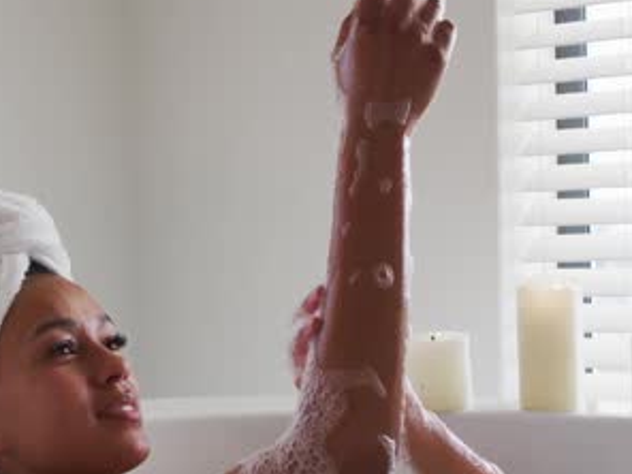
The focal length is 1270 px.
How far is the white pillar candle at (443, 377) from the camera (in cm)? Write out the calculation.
Endpoints: (439, 330), (439, 413)
Real size ≈ 10.8 cm
Size in the image = 413 - 330 = 83 px
Distance = focal length * real size / size in the image = 1270 * 10.8 / 83 = 165.3 cm
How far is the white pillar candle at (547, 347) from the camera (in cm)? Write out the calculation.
Endpoints: (548, 282), (547, 411)
Real size ≈ 16.8 cm
Size in the image = sqrt((548 - 547)^2 + (411 - 282)^2) = 129 px
Distance = focal length * real size / size in the image = 1270 * 16.8 / 129 = 165.4 cm
